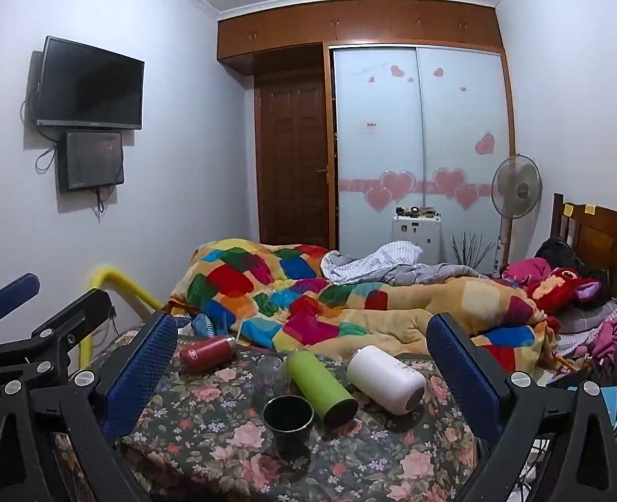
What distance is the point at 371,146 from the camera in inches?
88.59

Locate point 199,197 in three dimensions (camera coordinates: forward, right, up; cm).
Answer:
(231.1, -89.7, 43.2)

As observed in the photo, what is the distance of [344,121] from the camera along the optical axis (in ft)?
7.38

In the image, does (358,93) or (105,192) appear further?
(358,93)

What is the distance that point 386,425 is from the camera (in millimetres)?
432

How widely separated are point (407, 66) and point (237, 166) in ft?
6.30

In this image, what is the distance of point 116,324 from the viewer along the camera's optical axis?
4.728ft

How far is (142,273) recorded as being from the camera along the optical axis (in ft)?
5.51

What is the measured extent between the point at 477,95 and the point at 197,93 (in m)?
2.33

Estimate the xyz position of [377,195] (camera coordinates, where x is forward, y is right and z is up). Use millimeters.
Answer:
(2336, 564, 445)

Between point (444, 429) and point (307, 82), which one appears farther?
point (307, 82)

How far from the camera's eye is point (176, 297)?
1.11 metres

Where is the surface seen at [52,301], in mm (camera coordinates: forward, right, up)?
(1006, -1207, -265)

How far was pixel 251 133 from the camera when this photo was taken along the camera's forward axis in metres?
3.06

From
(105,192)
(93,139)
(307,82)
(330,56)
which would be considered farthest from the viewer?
(307,82)

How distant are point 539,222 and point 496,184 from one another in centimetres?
47.9

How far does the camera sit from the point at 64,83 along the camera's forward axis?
85.4 cm

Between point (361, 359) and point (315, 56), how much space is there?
2.74 m

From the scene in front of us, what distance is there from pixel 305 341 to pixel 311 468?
47.3 cm

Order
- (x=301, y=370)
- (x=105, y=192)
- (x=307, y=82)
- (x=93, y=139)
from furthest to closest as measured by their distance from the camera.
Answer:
(x=307, y=82) → (x=105, y=192) → (x=93, y=139) → (x=301, y=370)

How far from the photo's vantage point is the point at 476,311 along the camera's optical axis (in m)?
0.77

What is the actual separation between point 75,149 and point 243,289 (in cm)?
105.9

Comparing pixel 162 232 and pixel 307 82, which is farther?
pixel 307 82
